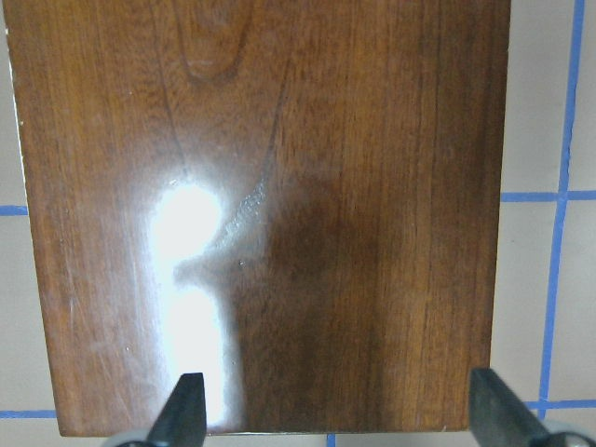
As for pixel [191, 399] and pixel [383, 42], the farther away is pixel [383, 42].
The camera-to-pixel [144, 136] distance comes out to 22.9 centimetres.
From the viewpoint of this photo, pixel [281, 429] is 26.1 centimetres away.
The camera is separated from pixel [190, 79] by 22.4 centimetres.
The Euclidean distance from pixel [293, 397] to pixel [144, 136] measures 16.9 centimetres.
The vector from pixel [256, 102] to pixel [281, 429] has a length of 19.0 centimetres.
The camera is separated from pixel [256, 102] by 22.6 centimetres.
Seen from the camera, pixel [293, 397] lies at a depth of 25.6 centimetres.
